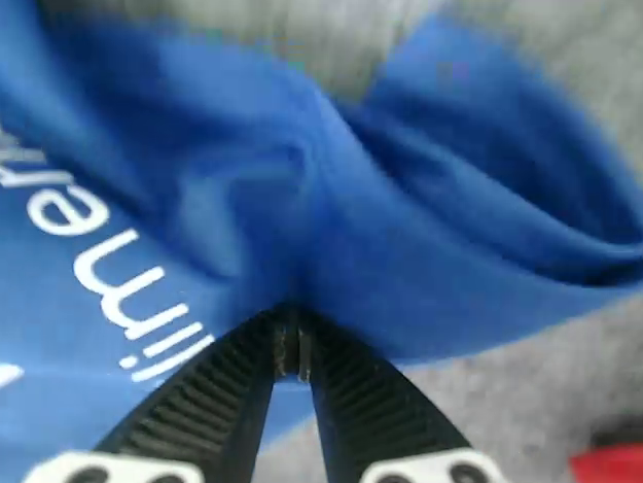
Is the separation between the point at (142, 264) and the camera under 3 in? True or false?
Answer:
False
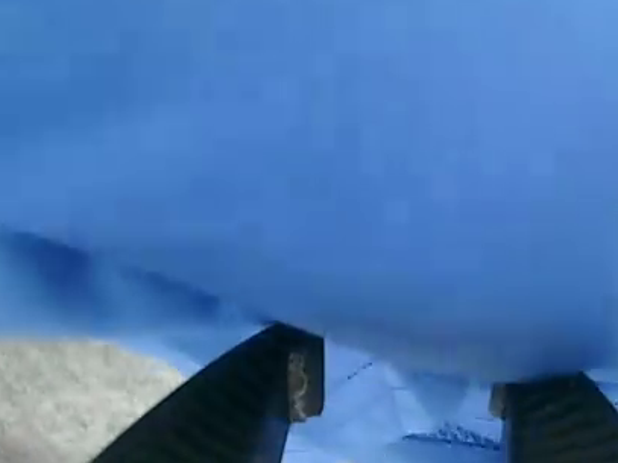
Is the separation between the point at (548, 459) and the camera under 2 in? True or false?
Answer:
False
